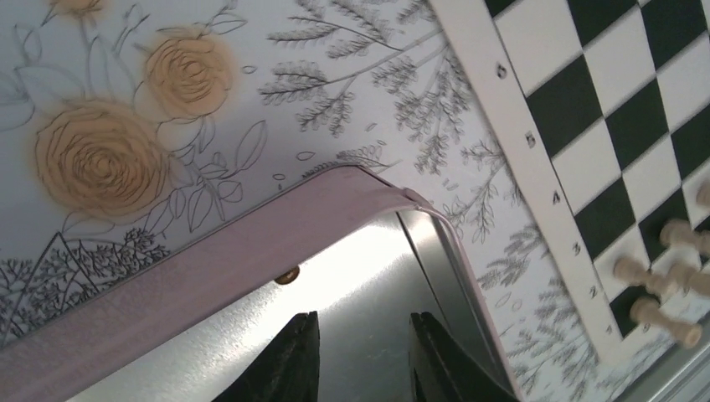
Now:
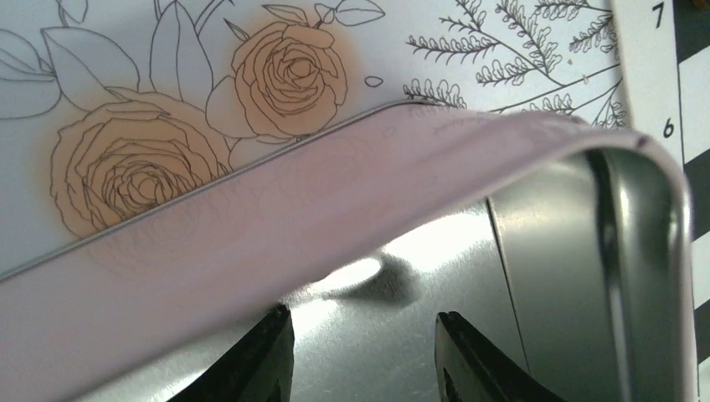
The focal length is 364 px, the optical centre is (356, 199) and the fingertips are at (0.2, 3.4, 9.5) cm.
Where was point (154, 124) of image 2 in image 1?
[99, 120]
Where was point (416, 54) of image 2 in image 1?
[277, 45]
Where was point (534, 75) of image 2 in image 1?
[375, 46]
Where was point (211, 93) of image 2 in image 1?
[134, 94]
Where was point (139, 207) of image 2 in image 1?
[100, 179]
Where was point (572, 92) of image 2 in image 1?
[410, 53]
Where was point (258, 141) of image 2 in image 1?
[174, 123]
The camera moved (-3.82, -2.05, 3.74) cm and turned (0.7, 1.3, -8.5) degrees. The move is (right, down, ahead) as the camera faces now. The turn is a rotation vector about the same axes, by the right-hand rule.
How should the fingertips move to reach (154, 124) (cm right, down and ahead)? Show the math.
Same point in image 1: (99, 120)
Lens distortion: small
With the camera's turn undone = (99, 120) rotated by (-0.7, -1.3, 8.5) degrees = (102, 85)
Disparity in x = 102 - 154 = -52 px
Pixels from centre = 102 - 356 = -254 px
Depth = (focal length * move right - pixels from centre * move ahead) / disparity = (364 * (-3.82) - (-254) * 3.74) / (-52) = (-1390.48 - (-949.96)) / (-52) = -440.52 / (-52) = 8.5 cm
Right of the camera = (x - centre x) * depth / focal length = (154 - 356) * 8.5 / 364 = -4.7 cm
Down from the camera = (y - centre y) * depth / focal length = (124 - 199) * 8.5 / 364 = -1.8 cm
From the fingertips = (right, down, depth) - fingertips = (-4.7, -1.8, 8.5) - (0.2, 3.4, 9.5) = (-4.9, -5.2, -1.0) cm
Is that point where the fingertips would close? no
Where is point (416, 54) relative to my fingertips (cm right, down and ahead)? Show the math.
Same point in image 1: (277, 45)
Lens distortion: small
With the camera's turn undone = (277, 45) rotated by (-0.7, -1.3, 8.5) degrees = (292, 39)
Disparity in x = 292 - 416 = -124 px
Pixels from centre = 292 - 356 = -64 px
Depth = (focal length * move right - pixels from centre * move ahead) / disparity = (364 * (-3.82) - (-64) * 3.74) / (-124) = (-1390.48 - (-239.36)) / (-124) = -1151.12 / (-124) = 9.3 cm
Right of the camera = (x - centre x) * depth / focal length = (416 - 356) * 9.3 / 364 = 1.5 cm
Down from the camera = (y - centre y) * depth / focal length = (54 - 199) * 9.3 / 364 = -3.7 cm
From the fingertips = (right, down, depth) - fingertips = (1.5, -3.7, 9.3) - (0.2, 3.4, 9.5) = (1.3, -7.1, -0.2) cm
Is that point where the fingertips would close? no
